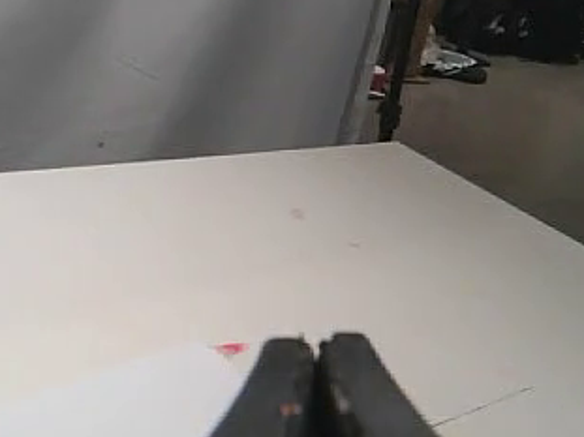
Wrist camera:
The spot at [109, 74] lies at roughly 1133 mm from the camera.
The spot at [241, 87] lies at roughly 1269 mm from the camera.
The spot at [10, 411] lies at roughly 507 mm from the camera.
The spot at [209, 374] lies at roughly 576 mm from the camera.
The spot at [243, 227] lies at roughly 787 mm from the camera.
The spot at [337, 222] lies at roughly 842 mm from the camera.
